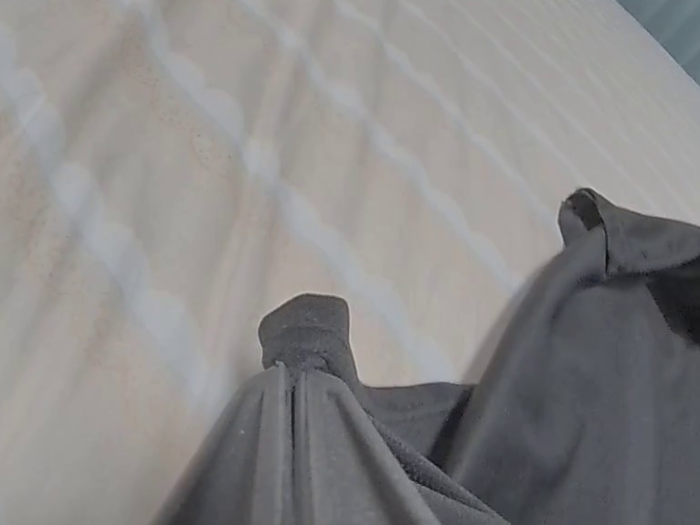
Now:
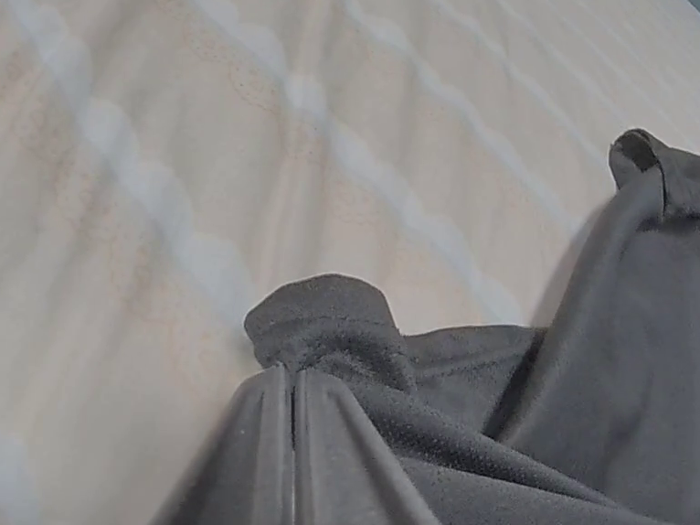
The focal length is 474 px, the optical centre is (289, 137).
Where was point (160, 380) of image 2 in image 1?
[113, 420]
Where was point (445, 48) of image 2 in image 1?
[401, 110]
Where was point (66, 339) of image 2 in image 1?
[33, 381]
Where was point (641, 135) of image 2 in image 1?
[589, 194]
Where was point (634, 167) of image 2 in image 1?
[581, 225]
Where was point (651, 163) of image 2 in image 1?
[596, 222]
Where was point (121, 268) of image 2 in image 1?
[83, 320]
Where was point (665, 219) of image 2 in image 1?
[608, 277]
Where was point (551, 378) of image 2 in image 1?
[478, 432]
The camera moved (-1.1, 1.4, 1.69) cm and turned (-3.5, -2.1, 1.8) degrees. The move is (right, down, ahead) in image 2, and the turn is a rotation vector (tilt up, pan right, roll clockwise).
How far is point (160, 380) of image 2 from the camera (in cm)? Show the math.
In image 1: (113, 420)
Lens distortion: too large to triangulate
Depth: about 10.7 cm
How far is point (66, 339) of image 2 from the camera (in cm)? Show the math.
In image 1: (33, 381)
Lens distortion: too large to triangulate
Depth: about 10.4 cm
